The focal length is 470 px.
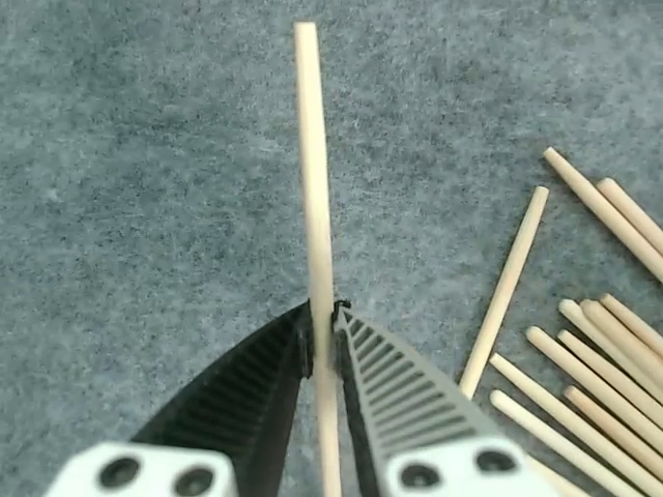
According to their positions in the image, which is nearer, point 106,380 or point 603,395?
point 603,395

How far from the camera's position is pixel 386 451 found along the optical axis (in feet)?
0.253

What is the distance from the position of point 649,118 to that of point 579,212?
41mm

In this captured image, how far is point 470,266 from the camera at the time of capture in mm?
166

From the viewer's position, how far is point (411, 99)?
0.565 ft

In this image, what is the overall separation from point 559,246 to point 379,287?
0.064 meters

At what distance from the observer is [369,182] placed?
172 mm

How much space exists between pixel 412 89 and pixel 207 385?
128 millimetres

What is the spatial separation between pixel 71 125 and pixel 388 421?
17.4 cm

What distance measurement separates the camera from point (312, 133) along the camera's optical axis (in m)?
0.117

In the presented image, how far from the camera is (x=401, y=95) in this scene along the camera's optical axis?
0.567ft

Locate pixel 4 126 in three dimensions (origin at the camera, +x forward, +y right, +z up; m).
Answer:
(0.192, -0.134, 0.050)

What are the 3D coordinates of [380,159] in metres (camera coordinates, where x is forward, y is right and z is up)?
(0.172, 0.018, 0.032)

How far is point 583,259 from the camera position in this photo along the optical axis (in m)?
0.162

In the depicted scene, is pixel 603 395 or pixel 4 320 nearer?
pixel 603 395

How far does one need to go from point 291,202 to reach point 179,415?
0.102 metres

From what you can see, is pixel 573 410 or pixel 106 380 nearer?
pixel 573 410

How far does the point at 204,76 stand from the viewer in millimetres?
182

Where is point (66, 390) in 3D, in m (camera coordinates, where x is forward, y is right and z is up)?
(0.182, -0.103, -0.056)

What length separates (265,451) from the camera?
0.293ft

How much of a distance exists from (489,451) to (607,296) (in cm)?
10.9
